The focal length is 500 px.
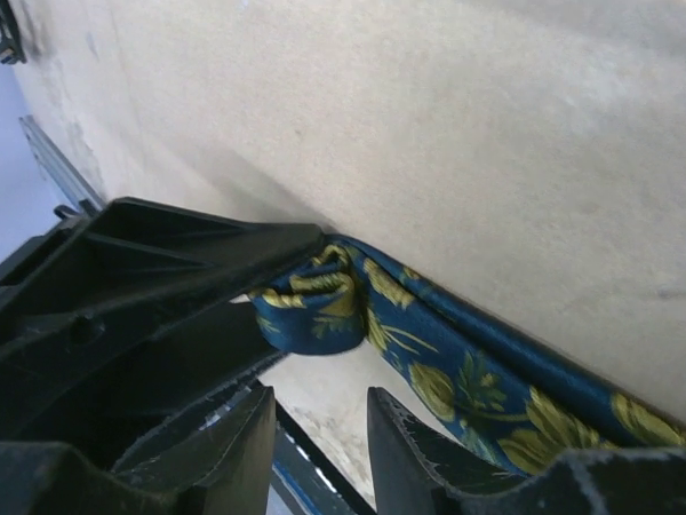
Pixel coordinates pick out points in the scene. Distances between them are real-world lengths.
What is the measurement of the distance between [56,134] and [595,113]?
22.86 inches

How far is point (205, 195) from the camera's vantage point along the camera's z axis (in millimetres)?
261

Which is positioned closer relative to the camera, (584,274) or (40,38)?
(584,274)

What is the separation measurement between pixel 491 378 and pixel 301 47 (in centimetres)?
10.9

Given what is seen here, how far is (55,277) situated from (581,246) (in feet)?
0.486

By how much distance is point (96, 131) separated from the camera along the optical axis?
1.259 ft

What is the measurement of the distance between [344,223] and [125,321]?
76 mm

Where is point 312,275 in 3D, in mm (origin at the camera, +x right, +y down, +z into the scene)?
(-10, 6, 165)

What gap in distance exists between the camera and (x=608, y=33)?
0.277 feet

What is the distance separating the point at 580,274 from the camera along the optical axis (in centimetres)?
10.9

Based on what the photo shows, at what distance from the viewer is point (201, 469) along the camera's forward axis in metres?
0.075

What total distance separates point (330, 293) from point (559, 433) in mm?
77

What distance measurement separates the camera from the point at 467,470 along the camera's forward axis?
7.8 centimetres

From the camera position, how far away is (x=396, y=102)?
128 millimetres

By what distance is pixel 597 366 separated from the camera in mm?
116

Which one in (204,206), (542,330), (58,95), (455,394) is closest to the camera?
(542,330)

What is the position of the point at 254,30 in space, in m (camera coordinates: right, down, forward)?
(-0.029, -0.074, 0.163)

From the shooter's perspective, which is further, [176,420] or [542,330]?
[176,420]

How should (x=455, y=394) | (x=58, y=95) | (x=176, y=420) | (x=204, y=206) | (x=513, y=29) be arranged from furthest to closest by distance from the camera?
(x=58, y=95) > (x=204, y=206) > (x=176, y=420) > (x=455, y=394) > (x=513, y=29)

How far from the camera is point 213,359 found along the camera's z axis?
0.582 ft

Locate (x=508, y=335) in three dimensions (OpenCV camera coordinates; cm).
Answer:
(4.3, 2.0, 13.0)

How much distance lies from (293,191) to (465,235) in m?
0.079

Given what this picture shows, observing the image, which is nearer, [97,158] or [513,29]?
[513,29]
